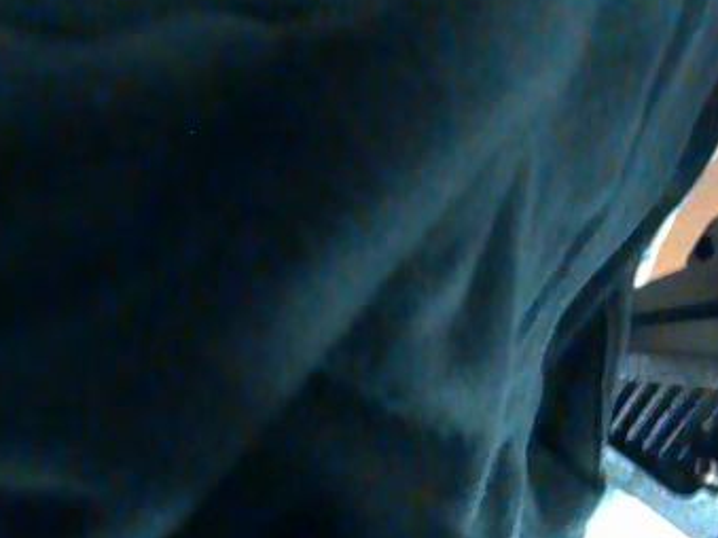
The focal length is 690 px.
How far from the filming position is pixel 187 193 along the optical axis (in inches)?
2.76

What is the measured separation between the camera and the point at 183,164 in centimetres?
7.0

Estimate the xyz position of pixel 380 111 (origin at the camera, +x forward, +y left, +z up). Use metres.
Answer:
(0.075, -0.002, 0.017)

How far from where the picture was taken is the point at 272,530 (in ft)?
0.234

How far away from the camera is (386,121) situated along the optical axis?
0.075 m

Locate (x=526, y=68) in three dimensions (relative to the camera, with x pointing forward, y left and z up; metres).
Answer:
(0.086, -0.019, 0.024)

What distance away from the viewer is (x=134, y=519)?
0.068 m

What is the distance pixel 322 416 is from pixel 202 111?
35 millimetres

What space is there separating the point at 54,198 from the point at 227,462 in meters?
0.032

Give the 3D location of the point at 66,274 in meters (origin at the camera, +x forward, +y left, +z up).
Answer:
(0.066, 0.029, -0.001)

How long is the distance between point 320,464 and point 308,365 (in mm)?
11

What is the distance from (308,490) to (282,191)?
32 mm

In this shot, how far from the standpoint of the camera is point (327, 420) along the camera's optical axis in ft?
0.247

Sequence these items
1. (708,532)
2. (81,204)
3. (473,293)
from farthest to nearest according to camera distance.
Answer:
(708,532) → (473,293) → (81,204)

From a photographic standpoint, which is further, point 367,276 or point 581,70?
point 581,70

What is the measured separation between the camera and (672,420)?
7.25 inches

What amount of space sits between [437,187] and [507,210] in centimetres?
1.5

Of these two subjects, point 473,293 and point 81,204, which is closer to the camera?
point 81,204

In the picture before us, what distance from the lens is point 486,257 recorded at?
3.49 inches

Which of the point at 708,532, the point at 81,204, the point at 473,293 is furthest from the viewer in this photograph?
the point at 708,532

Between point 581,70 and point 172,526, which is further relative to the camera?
point 581,70

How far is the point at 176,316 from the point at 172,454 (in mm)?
14

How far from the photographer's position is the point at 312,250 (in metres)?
0.072
